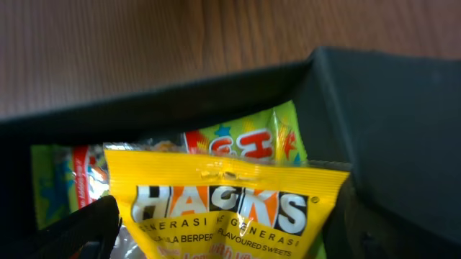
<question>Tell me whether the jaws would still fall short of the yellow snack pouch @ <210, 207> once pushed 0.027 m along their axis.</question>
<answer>No</answer>
